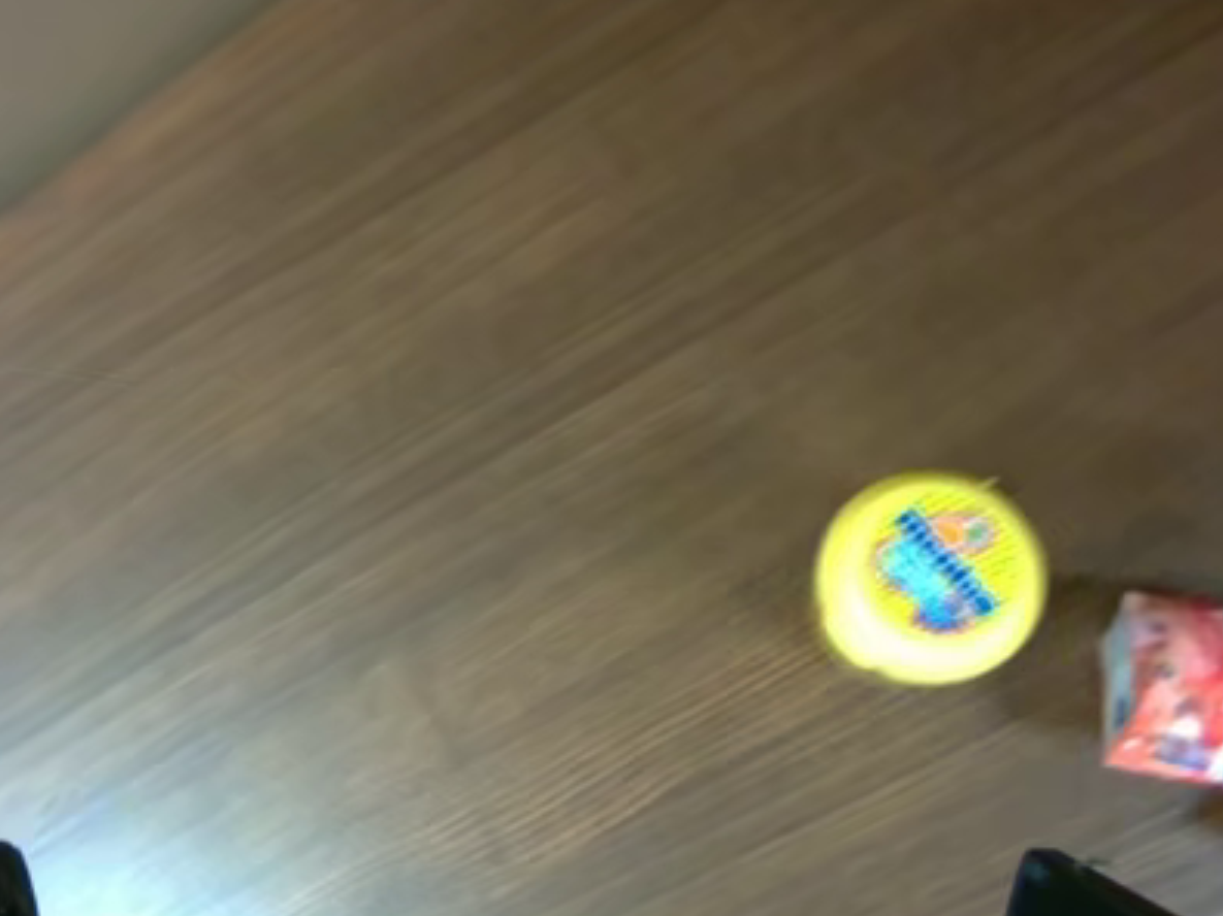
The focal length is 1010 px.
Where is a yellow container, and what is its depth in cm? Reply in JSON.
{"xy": [933, 555], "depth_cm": 29.7}
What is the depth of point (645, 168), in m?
0.402
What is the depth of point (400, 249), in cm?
42.3
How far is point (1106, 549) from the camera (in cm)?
33.7
